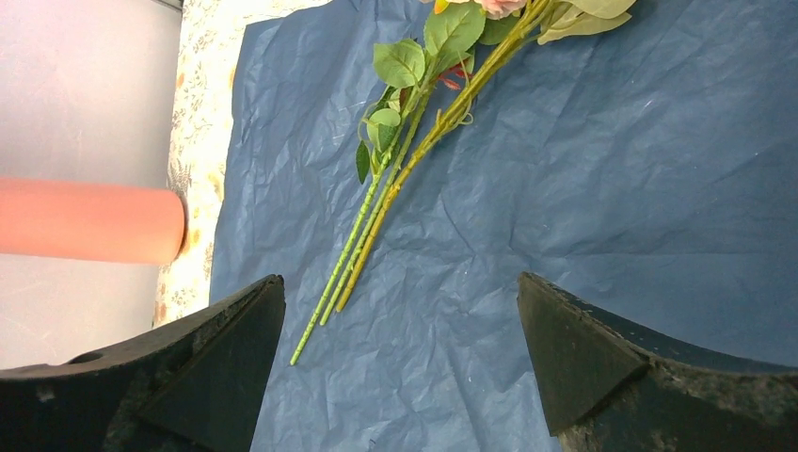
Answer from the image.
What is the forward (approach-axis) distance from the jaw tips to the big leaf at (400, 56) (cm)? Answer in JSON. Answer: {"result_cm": 16.8}
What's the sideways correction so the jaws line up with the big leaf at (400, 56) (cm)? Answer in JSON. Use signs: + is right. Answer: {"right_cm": -0.1}
